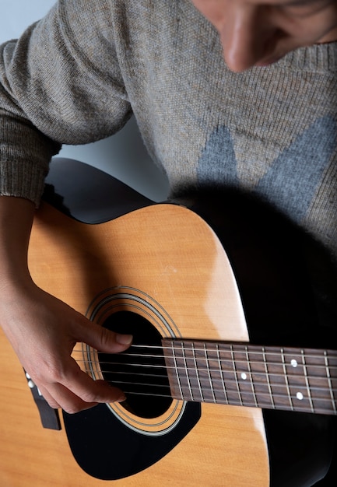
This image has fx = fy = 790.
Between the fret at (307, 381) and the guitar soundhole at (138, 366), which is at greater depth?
Between the fret at (307, 381) and the guitar soundhole at (138, 366), the more distant from the lens is the guitar soundhole.
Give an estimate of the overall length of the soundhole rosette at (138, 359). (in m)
The true length of the soundhole rosette at (138, 359), not its pixel size, is 0.145 m.
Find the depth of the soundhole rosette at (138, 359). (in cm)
From where the picture was taken, the soundhole rosette at (138, 359) is about 74.5 cm away.
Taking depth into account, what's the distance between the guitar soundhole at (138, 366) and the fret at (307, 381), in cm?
The real-world distance between the guitar soundhole at (138, 366) and the fret at (307, 381) is approximately 19.2 cm.
